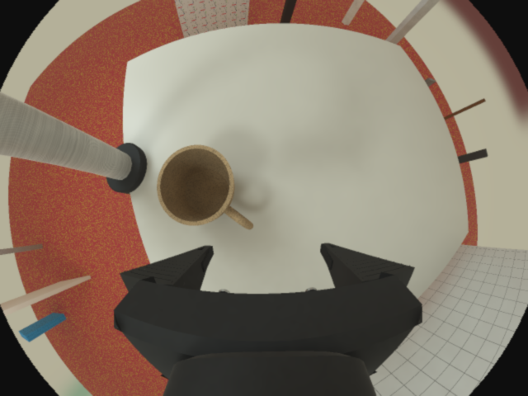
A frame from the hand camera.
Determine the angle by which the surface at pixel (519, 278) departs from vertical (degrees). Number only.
0
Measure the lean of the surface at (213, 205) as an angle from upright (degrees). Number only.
89
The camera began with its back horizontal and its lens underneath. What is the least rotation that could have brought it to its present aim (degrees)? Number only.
8
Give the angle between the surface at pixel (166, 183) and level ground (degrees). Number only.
89
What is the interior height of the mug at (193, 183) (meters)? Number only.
0.079
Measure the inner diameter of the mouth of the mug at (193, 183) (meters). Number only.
0.085
